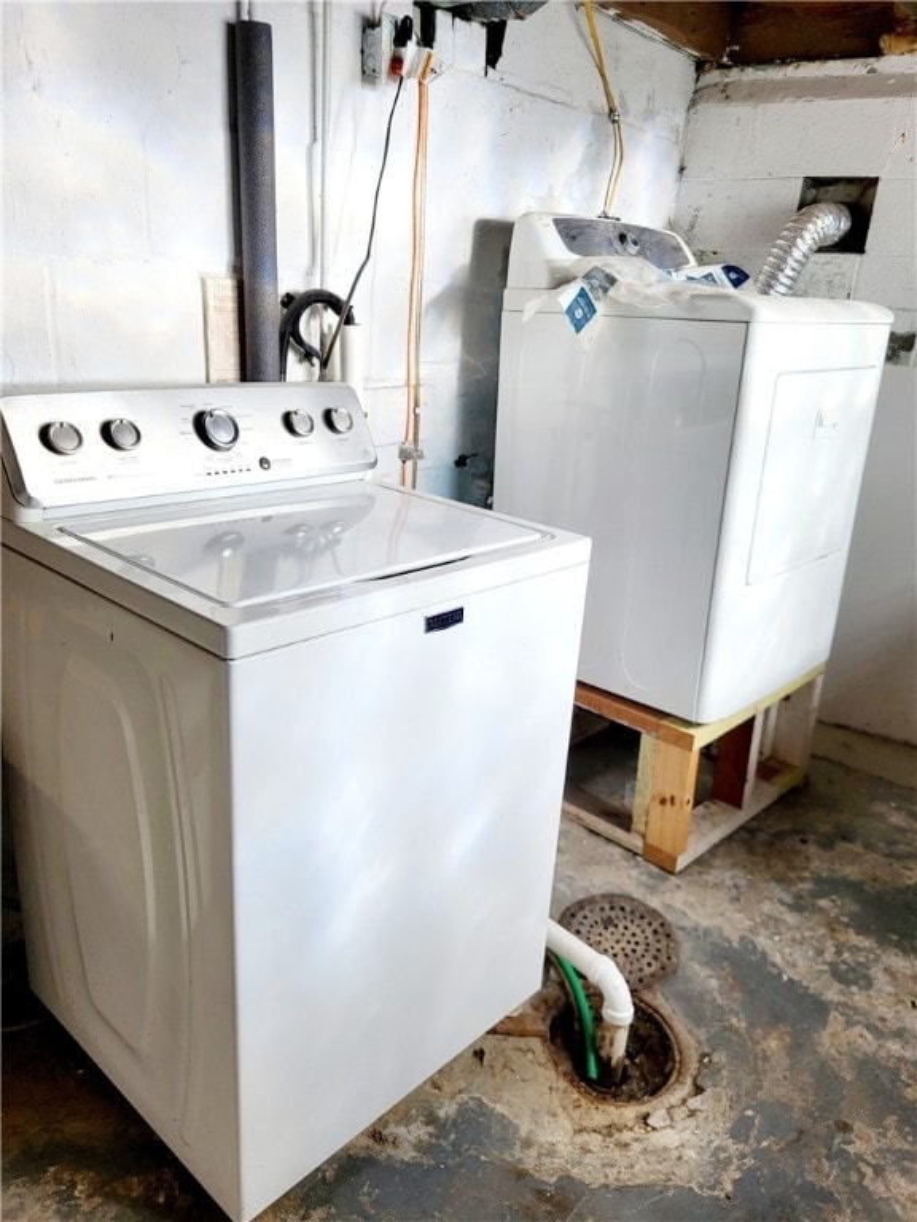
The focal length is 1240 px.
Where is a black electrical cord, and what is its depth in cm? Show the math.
Position in the image: (370, 239)
Edges: (322, 373), (401, 77)
Apparent size = √((401 - 322)² + (373 - 77)²) = 306 px
Physical size ≈ 67.3 cm
Depth = focal length × physical size / apparent size = 1240 × 67.3 / 306 = 272.7 cm
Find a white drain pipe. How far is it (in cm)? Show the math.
Position in the image: (605, 985)
Edges: (556, 922), (623, 1066)
Apparent size = √((623 - 556)² + (1066 - 922)²) = 159 px
Physical size ≈ 31.6 cm
Depth = focal length × physical size / apparent size = 1240 × 31.6 / 159 = 246.4 cm
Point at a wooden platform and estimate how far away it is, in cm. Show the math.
Position in the image: (675, 766)
Edges: (577, 820), (815, 715)
Apparent size = √((815 - 577)² + (820 - 715)²) = 260 px
Physical size ≈ 68.3 cm
Depth = focal length × physical size / apparent size = 1240 × 68.3 / 260 = 325.7 cm
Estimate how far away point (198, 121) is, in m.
2.431
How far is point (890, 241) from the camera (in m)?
3.349
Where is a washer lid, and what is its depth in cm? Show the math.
Position in the image: (300, 541)
Edges: (70, 537), (538, 532)
Apparent size = √((538 - 70)² + (537 - 532)²) = 468 px
Physical size ≈ 79.3 cm
Depth = focal length × physical size / apparent size = 1240 × 79.3 / 468 = 210.1 cm
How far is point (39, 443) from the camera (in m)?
2.130
